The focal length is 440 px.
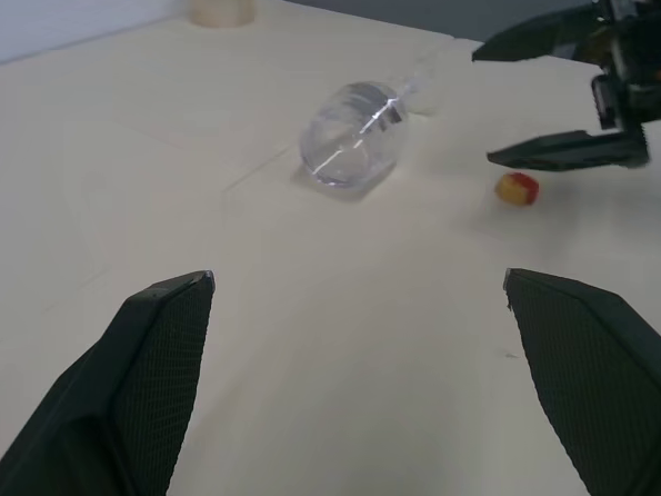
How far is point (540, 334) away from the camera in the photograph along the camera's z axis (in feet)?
0.288

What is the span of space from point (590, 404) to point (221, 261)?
24.4 cm

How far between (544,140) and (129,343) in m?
0.269

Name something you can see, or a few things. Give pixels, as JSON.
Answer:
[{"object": "wine glass", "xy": [352, 149]}]

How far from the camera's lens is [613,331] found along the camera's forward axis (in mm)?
68

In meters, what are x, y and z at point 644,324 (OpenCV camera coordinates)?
(0.050, 0.012, 0.069)

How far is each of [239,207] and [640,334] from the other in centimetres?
29.2

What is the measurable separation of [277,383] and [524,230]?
0.211 meters

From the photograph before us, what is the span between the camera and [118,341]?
66 millimetres

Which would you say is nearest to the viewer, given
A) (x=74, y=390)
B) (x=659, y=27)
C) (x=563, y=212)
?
(x=74, y=390)

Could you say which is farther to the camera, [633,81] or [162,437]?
[633,81]

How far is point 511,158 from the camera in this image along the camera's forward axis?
0.907 ft

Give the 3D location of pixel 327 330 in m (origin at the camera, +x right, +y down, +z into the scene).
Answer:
(-0.002, 0.047, 0.246)

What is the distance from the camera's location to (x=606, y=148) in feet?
0.825

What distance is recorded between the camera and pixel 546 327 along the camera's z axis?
0.280ft

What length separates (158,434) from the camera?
0.069 metres

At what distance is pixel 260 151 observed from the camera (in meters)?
0.389

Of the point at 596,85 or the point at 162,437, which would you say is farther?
the point at 596,85
